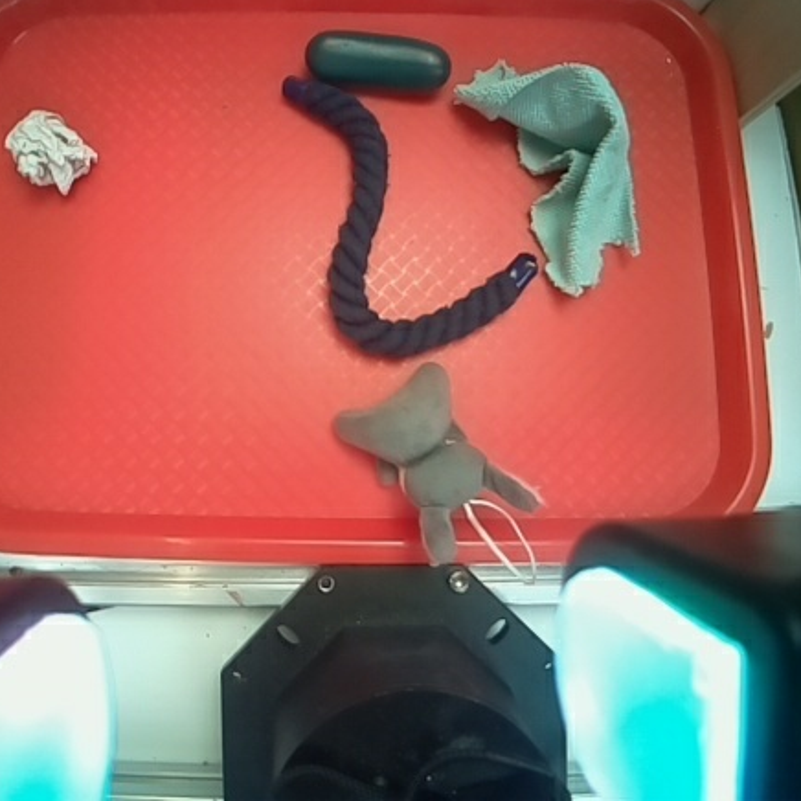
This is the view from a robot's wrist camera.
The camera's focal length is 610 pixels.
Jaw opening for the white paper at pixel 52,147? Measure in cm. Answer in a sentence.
The white paper at pixel 52,147 is approximately 3.9 cm in width.

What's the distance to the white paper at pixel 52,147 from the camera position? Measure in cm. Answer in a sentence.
The white paper at pixel 52,147 lies at roughly 28.3 cm from the camera.

